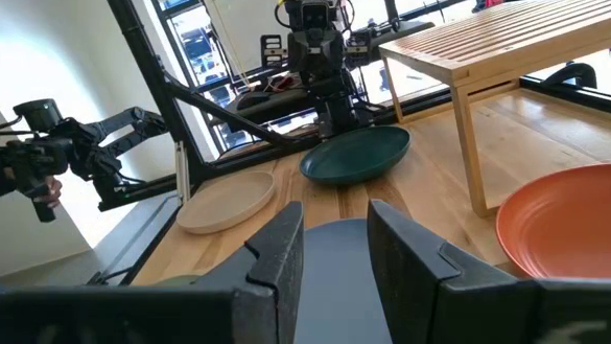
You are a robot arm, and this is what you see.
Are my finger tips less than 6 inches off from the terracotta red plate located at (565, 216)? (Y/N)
N
